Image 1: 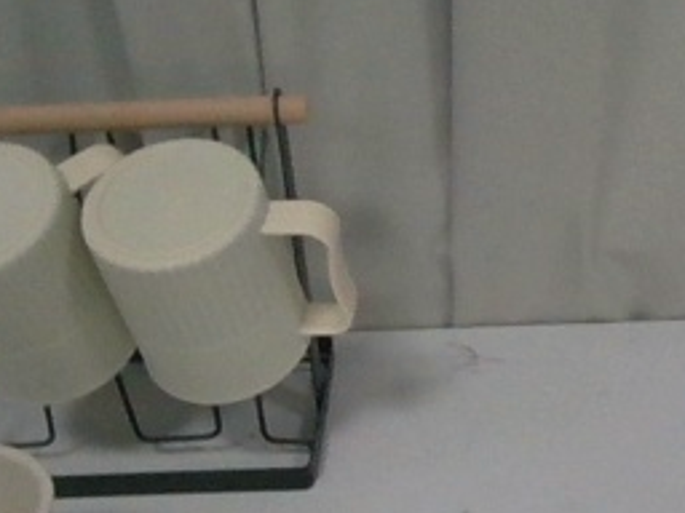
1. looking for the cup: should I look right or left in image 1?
left
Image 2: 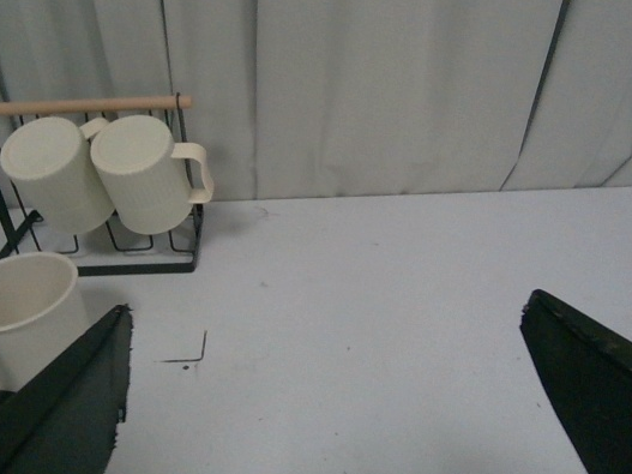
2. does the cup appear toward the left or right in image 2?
left
